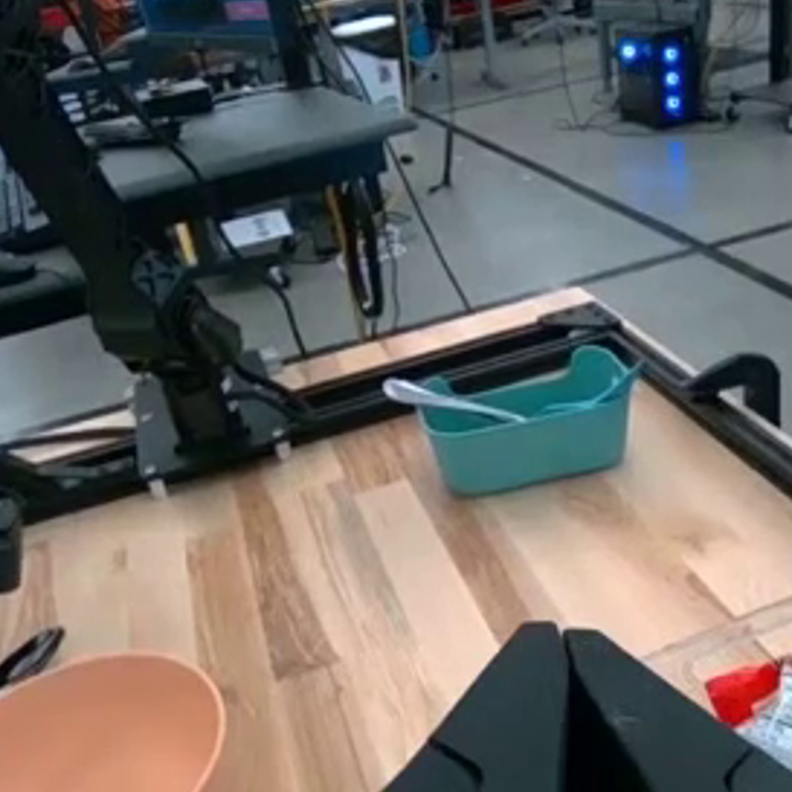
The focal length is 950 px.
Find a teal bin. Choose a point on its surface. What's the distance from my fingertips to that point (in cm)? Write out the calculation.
Where the fingertips would meet: at (569, 666), depth ≈ 10.9 cm
Teal bin: at (497, 456), depth ≈ 67.9 cm
Ahead = object depth - fingertip depth = 67.9 - 10.9 = 57.0 cm
Right of the fingertips ≈ 0.3 cm
Down from the fingertips ≈ -5.4 cm
Straight-line distance = √(ahead² + right² + down²) = √(57.0² + 0.3² + (-5.4)²) = 57.3 cm
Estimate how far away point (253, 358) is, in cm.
88.5
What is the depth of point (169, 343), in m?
0.72
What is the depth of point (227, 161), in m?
1.20
